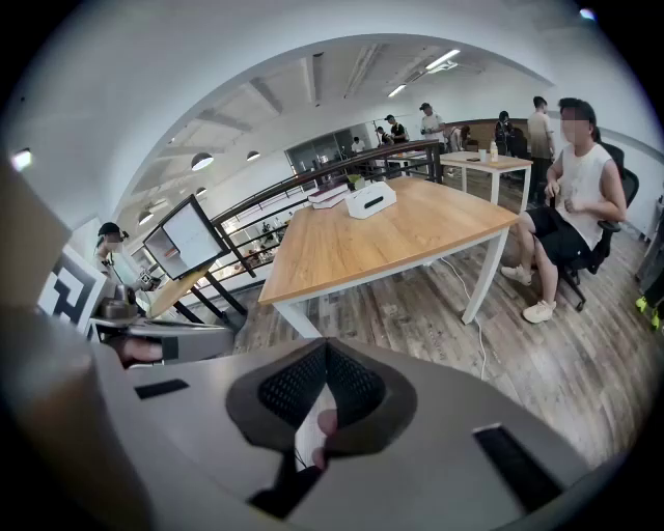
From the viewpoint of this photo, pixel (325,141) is 5.34 meters away.
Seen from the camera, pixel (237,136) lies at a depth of 4.24 meters.
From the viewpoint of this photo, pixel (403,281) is 1.28 meters away.
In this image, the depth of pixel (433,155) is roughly 1.31 meters.
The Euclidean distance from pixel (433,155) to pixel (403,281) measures 1.40 meters.
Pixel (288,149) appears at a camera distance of 5.32 meters.
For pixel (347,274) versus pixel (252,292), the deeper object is pixel (252,292).
